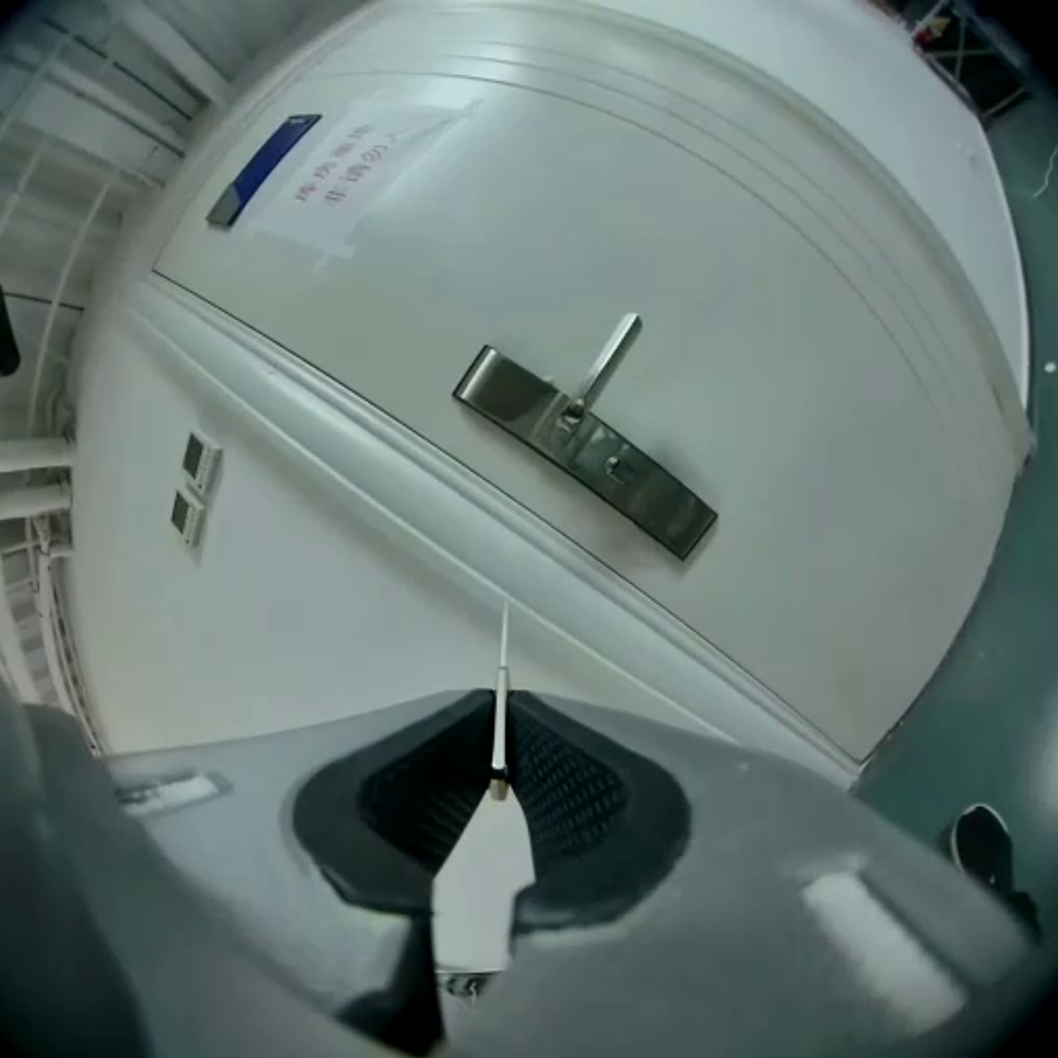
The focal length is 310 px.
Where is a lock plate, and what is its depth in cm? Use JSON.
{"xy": [516, 400], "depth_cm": 31.9}
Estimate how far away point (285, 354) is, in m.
0.340
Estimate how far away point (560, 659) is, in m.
0.370
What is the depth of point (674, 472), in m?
0.320
